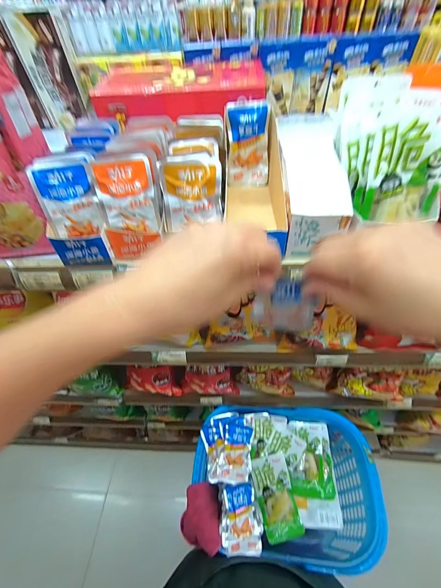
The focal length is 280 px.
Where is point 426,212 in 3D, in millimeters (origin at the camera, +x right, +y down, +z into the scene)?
(244, -97, 327)

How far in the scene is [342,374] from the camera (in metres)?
0.663

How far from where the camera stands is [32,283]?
0.393 metres

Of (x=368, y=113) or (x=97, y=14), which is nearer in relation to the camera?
(x=368, y=113)

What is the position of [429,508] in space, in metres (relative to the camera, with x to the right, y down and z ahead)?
(0.911, 0.936, 1.201)

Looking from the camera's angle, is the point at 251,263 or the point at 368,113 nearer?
the point at 251,263

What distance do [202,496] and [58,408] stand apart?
580 millimetres

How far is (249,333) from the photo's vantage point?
513 millimetres

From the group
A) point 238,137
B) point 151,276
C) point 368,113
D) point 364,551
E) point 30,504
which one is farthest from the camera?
point 30,504

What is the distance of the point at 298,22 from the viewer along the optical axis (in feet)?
4.219

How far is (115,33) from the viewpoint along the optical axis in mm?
1336

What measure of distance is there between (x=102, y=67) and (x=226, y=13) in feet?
3.358

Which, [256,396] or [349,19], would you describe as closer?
[256,396]

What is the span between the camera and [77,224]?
1.204 feet

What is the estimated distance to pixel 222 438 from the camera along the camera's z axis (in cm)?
66.2

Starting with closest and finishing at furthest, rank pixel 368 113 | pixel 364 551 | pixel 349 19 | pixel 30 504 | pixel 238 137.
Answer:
pixel 368 113, pixel 238 137, pixel 364 551, pixel 30 504, pixel 349 19

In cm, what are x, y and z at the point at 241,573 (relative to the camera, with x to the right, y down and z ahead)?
(2.8, 38.2, 37.7)

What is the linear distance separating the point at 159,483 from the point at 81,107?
55.92 inches

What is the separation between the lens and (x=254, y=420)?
70.0 centimetres

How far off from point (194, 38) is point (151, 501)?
2.132 m

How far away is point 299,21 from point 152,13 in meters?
0.682

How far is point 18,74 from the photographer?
649 millimetres

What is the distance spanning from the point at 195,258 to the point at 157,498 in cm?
138.8
